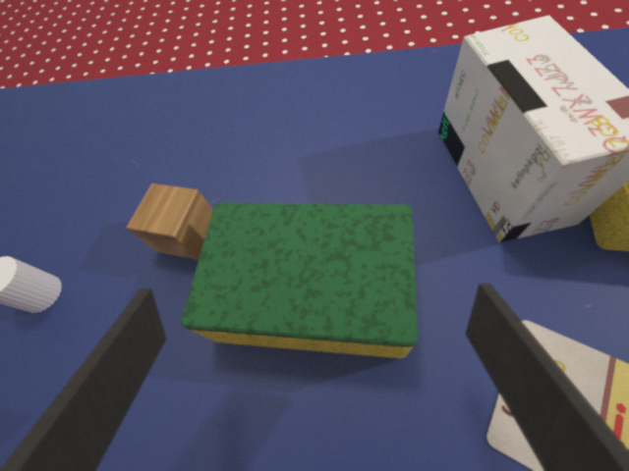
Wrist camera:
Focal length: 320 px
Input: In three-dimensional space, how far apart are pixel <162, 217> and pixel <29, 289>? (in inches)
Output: 3 in
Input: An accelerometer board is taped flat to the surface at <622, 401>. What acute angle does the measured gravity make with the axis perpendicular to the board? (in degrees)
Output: 0°
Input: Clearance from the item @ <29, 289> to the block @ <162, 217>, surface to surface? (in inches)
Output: 2 in
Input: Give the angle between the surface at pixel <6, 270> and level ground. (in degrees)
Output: 0°
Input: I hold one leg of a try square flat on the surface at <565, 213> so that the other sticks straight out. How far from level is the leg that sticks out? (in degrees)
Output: 0°
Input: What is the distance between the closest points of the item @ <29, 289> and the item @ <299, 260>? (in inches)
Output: 4 in
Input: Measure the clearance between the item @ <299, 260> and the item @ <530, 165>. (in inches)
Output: 2 in
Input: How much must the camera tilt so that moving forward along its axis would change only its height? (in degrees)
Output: 29°
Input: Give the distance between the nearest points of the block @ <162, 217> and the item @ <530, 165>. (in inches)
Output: 6 in
